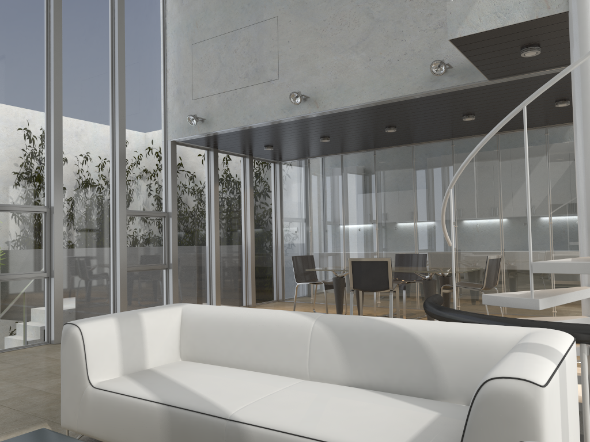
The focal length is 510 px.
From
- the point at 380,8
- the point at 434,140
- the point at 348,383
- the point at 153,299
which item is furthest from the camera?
the point at 434,140

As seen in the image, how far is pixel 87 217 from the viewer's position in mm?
6534

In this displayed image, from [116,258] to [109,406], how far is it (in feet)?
14.3

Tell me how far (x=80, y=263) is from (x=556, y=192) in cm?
645

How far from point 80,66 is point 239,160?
10.5 ft

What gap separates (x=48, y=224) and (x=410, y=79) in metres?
4.49

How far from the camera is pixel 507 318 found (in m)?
2.78

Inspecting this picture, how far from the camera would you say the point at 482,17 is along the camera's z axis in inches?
152

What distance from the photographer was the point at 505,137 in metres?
7.58

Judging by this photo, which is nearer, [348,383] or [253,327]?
[348,383]

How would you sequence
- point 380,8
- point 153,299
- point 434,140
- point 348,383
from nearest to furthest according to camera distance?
point 348,383, point 380,8, point 153,299, point 434,140

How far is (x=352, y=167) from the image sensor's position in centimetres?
899

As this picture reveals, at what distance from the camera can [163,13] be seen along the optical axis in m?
7.72

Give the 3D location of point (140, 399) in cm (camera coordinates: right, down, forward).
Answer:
(-78, 91, 260)

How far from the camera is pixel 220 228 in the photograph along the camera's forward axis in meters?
8.58

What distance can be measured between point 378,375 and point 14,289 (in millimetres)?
4765

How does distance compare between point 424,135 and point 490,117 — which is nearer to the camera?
point 490,117

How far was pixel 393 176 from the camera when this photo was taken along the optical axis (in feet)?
28.0

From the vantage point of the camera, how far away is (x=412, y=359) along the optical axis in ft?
8.22

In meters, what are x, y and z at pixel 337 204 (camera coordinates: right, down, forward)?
(0.77, -0.29, 9.16)

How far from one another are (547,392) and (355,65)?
4884 millimetres

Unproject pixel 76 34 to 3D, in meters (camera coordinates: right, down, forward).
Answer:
(-2.78, -2.37, 6.51)
